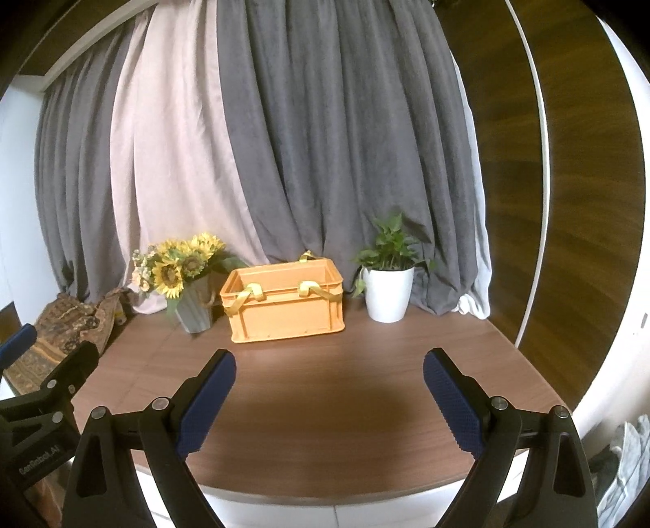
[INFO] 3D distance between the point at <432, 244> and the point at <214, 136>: 73 cm
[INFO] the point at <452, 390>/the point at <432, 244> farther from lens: the point at <432, 244>
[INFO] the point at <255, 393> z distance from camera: 44 cm
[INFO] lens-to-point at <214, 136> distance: 65 cm
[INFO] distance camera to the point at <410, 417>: 36 cm
